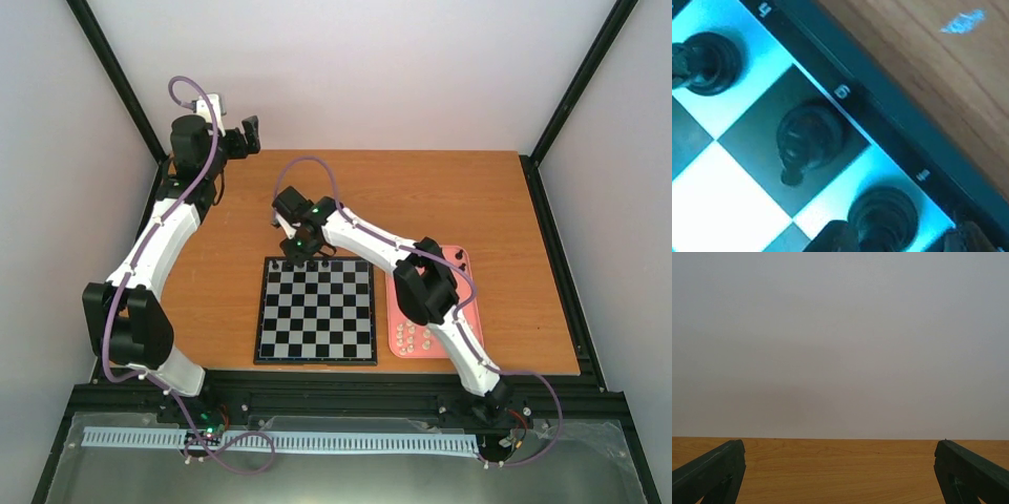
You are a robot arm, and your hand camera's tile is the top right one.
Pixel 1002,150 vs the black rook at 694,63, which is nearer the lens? That's the black rook at 694,63.
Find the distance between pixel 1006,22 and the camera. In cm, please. Close to 14.6 centimeters.
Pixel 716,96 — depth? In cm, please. Depth: 14.6 centimeters.
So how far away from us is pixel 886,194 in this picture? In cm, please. Estimated at 13.9 centimeters.
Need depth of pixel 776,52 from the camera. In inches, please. Around 5.6 inches.
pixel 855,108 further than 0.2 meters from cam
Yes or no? no
